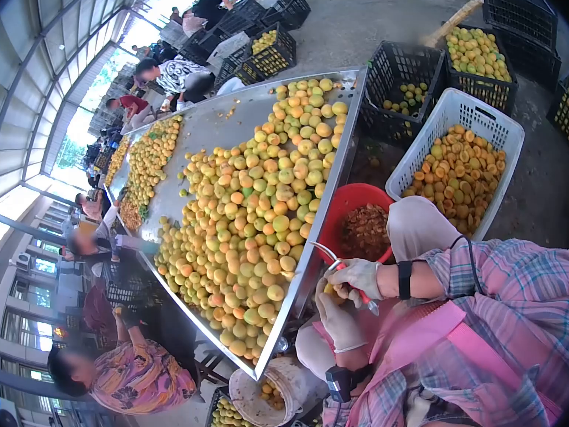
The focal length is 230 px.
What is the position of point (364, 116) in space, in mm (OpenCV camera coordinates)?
(368, -442, 927)

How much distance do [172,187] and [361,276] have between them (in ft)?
4.06

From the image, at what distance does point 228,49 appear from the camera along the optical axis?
2068 millimetres

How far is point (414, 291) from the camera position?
12.70 inches

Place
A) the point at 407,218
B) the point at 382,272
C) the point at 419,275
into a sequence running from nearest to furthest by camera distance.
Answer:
the point at 419,275 < the point at 382,272 < the point at 407,218

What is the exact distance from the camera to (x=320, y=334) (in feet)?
1.57

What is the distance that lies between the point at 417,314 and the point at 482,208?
0.57 m

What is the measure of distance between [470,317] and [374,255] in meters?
0.58

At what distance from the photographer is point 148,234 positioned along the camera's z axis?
4.200ft

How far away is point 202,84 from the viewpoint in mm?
1763

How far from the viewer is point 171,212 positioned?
46.04 inches

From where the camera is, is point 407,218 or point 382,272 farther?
point 407,218

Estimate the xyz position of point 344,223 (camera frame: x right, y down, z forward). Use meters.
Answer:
(0.249, 0.040, 0.910)

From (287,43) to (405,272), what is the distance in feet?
6.43

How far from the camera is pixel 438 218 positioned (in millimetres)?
393

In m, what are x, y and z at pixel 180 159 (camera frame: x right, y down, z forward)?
(-0.651, -0.342, 1.284)

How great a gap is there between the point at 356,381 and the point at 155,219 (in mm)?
1405

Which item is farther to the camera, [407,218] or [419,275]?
[407,218]

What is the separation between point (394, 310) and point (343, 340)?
184 millimetres

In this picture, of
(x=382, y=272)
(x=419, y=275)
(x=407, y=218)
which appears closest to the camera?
(x=419, y=275)

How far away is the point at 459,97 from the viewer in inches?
22.67

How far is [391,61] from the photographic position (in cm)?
87.9
